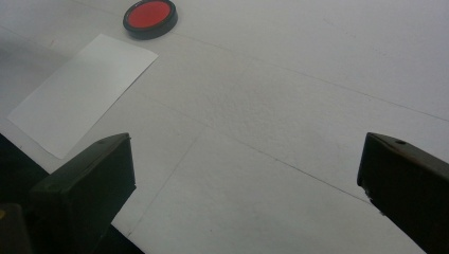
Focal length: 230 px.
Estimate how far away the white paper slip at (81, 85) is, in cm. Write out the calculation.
Physical size ≈ 14.4 cm
Endpoints: (33, 139), (122, 42)
Size in pixels = √((122 − 33)² + (139 − 42)²) = 132 px
Distance = focal length × physical size / size in pixels = 230 × 14.4 / 132 = 25.1 cm
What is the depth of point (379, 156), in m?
0.081
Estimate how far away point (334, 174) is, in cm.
17.0
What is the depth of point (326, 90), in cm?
20.8
